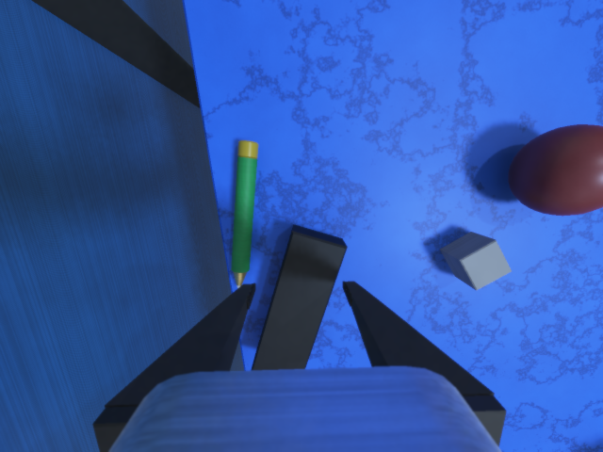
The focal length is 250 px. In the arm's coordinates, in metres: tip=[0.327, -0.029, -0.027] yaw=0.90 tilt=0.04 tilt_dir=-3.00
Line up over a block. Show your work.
Block: at (299, 299)
Where the gripper would land: (299, 281)
Offset right in the picture ~ 0.000 m
Offset up in the picture ~ -0.014 m
Picture right, in the arm's axes = (cos(yaw), sin(yaw)) = (cos(0.90), sin(0.90)) = (0.622, 0.783)
Picture up, in the arm's axes = (-sin(yaw), cos(yaw)) = (-0.783, 0.622)
Move = offset right * picture right + offset up * picture up = 0.000 * (0.622, 0.783) + (-0.014) * (-0.783, 0.622) = (0.011, -0.009) m
Target = tip + move = (0.327, -0.029) + (0.011, -0.009) = (0.338, -0.038) m
Distance to move = sqrt(0.011**2 + (-0.009)**2) = 0.014 m
Already lined up (within 0.02 m)? 0.014 < 0.02, so yes
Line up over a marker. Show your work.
Marker: at (244, 209)
Where the gripper would land: (299, 281)
Offset right in the picture ~ -0.039 m
Offset up in the picture ~ 0.051 m
Picture right, in the arm's axes = (cos(yaw), sin(yaw)) = (cos(0.90), sin(0.90)) = (0.622, 0.783)
Picture up, in the arm's axes = (-sin(yaw), cos(yaw)) = (-0.783, 0.622)
Move = offset right * picture right + offset up * picture up = -0.039 * (0.622, 0.783) + 0.051 * (-0.783, 0.622) = (-0.064, 0.001) m
Target = tip + move = (0.327, -0.029) + (-0.064, 0.001) = (0.263, -0.028) m
Distance to move = sqrt((-0.064)**2 + 0.001**2) = 0.064 m
Already lined up (within 0.02 m)? 0.064 >= 0.02, so no
